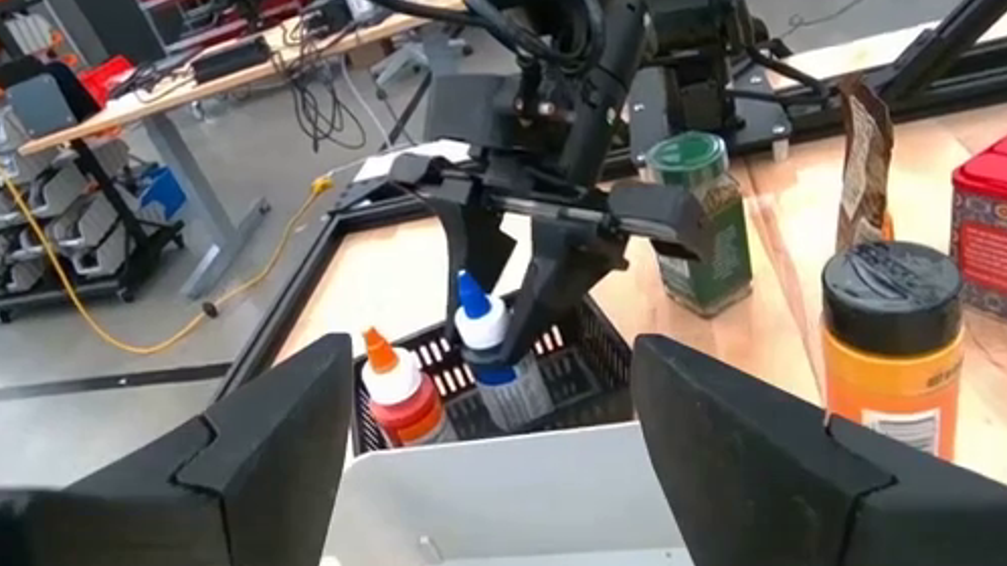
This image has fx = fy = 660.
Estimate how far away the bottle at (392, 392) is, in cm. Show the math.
Real size ~ 3.1 cm
Edges: (369, 402), (426, 378)
Apparent size = sqrt((426 - 369)**2 + (402 - 378)**2) = 62 px
Depth = focal length * real size / apparent size = 660 * 3.1 / 62 = 33.0 cm
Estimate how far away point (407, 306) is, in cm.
54.0
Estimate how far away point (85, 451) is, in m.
2.020
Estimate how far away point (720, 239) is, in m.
0.384
